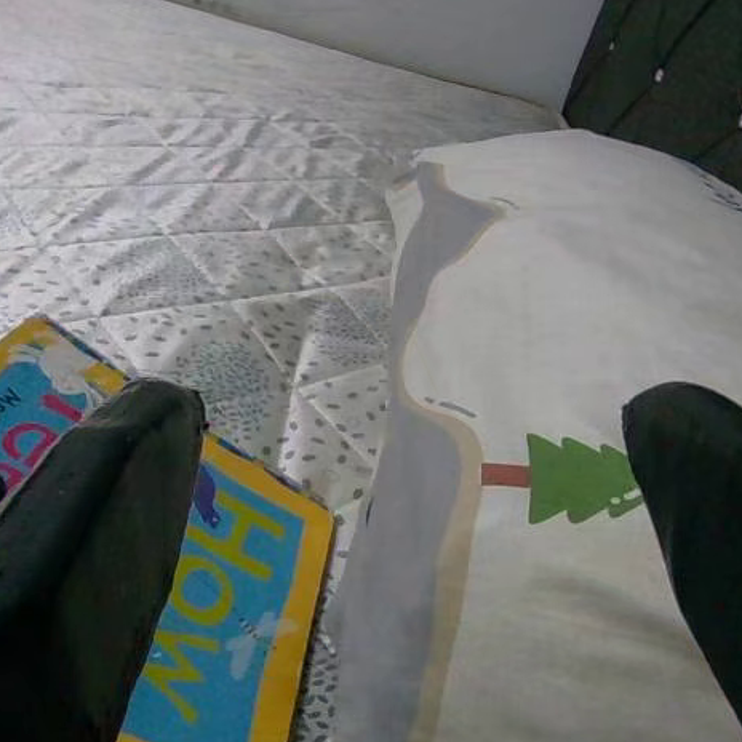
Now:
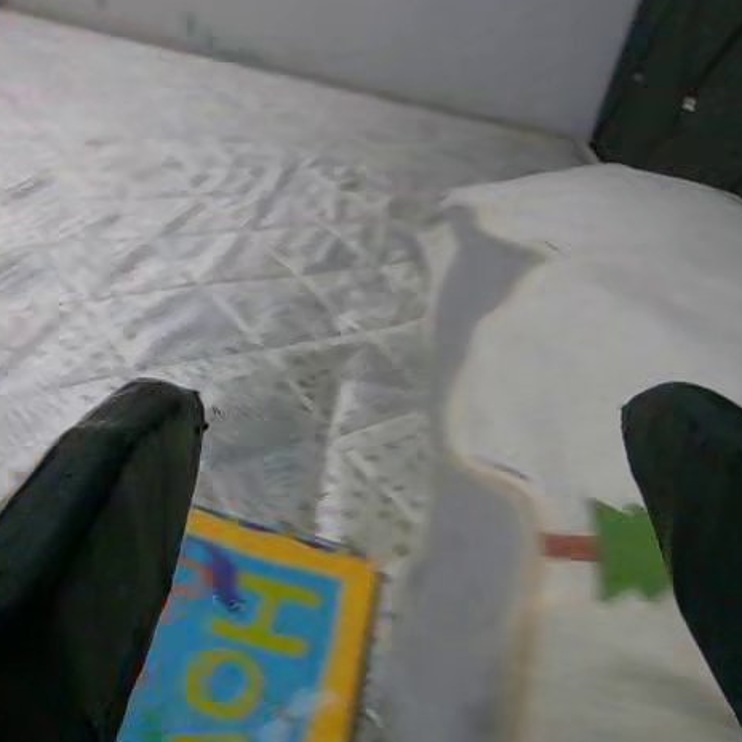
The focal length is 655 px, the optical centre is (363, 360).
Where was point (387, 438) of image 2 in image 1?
[348, 389]
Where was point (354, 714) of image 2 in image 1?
[310, 640]
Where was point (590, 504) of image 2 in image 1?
[530, 438]
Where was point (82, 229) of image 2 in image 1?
[47, 174]
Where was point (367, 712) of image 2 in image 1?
[320, 637]
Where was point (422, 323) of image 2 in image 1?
[387, 280]
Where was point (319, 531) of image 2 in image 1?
[284, 471]
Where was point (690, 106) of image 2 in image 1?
[659, 78]
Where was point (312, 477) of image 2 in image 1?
[276, 422]
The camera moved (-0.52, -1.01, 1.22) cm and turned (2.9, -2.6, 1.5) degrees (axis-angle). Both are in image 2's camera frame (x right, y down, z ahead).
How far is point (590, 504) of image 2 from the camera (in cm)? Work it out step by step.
Match in image 1: (530, 438)
Lens distortion: small
With the camera's turn undone = (530, 438) rotated by (-2.9, 2.6, -1.5) degrees = (566, 468)
Shift in y = 468 − 504 = -36 px
Pixels from centre = 468 − 360 = 108 px
Depth = (focal length × move down − pixels from centre × move ahead) ÷ shift = (655 × (-1.01) − 108 × 1.22) ÷ (-36) = (-661.55 − 131.76) ÷ (-36) = -793.31 ÷ (-36) = 22.0 cm
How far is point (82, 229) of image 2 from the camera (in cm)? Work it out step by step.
Match in image 1: (47, 174)
Lens distortion: small
With the camera's turn undone = (47, 174) rotated by (-2.9, 2.6, -1.5) degrees = (82, 220)
Shift in y = 220 − 229 = -9 px, too small to triangulate
Depth ≈ 60.1 cm
